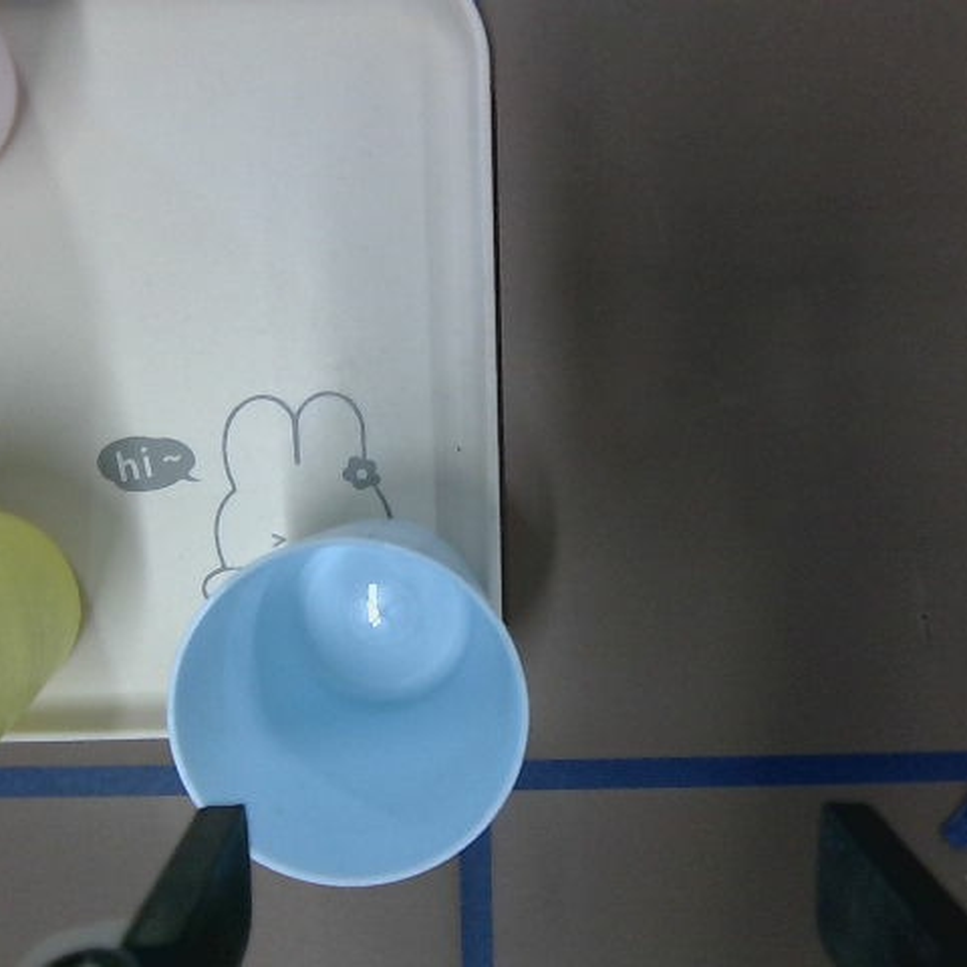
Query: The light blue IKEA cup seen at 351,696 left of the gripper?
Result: Yes
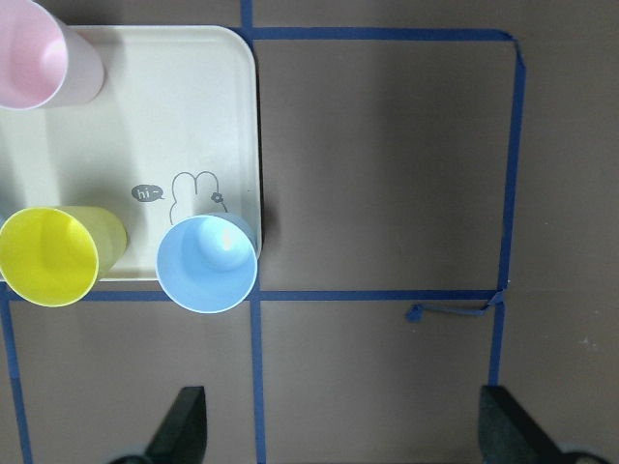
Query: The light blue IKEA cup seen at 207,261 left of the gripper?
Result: Yes
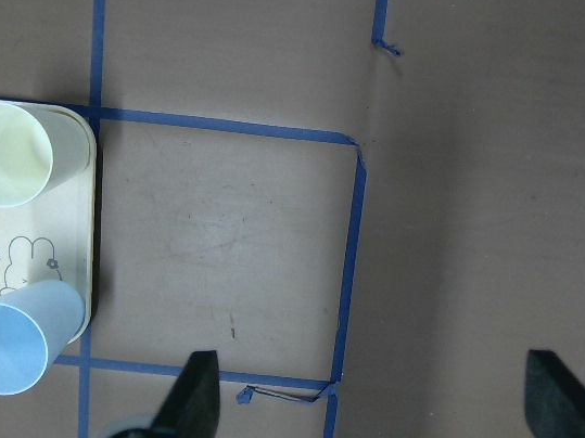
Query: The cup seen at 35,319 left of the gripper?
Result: Yes
